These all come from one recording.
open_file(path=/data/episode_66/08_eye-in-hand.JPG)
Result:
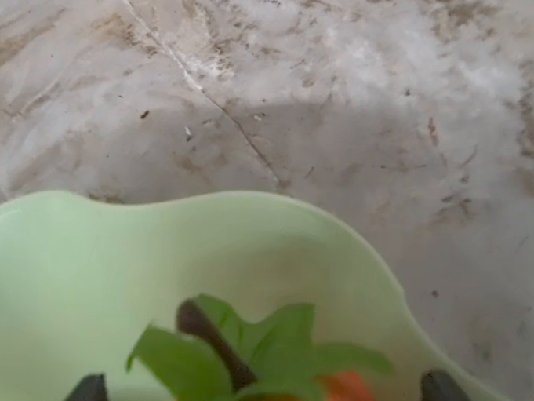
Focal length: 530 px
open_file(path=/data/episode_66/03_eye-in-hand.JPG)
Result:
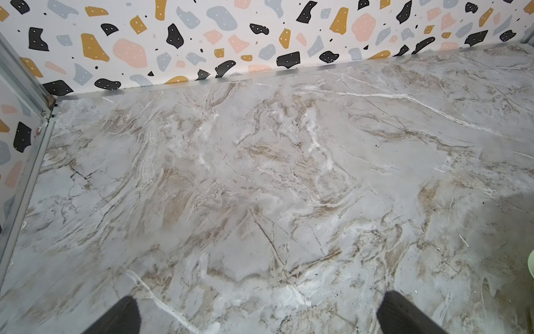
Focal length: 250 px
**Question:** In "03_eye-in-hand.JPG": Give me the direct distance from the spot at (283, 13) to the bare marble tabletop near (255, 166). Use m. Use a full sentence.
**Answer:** The segment joining the spot at (283, 13) and the bare marble tabletop near (255, 166) has a length of 0.301 m.

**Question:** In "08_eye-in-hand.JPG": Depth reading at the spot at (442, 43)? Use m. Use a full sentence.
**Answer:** Relative to the camera, the spot at (442, 43) sits at a depth of 0.183 m.

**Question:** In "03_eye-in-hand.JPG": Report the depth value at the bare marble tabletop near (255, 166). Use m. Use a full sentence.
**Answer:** Seen from the camera, the bare marble tabletop near (255, 166) lies at a depth of 0.414 m.

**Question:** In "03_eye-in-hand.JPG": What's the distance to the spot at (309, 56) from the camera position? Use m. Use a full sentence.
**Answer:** The image puts the spot at (309, 56) at a depth of 0.584 m.

